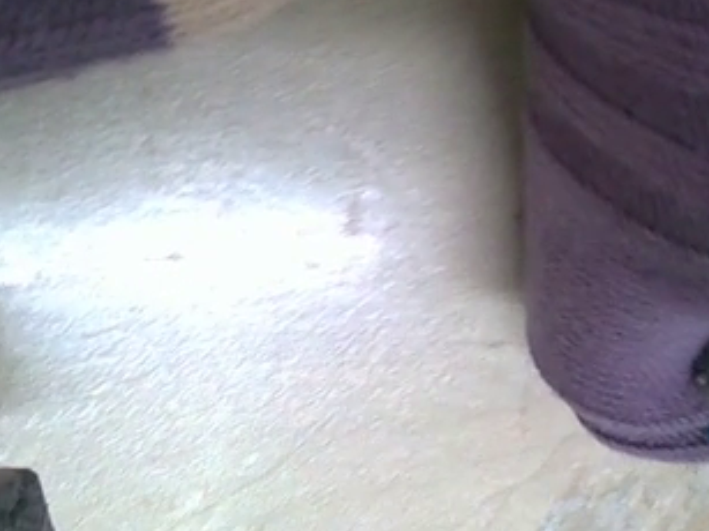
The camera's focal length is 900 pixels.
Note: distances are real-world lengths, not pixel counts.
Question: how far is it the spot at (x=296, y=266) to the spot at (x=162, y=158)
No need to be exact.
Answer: 1 inch

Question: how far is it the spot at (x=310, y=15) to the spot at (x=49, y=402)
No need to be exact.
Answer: 2 inches

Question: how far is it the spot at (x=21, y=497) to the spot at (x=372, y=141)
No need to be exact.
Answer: 2 inches

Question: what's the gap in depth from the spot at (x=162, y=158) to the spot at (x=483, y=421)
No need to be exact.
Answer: 2 inches

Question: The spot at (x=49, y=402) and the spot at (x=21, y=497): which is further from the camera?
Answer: the spot at (x=49, y=402)

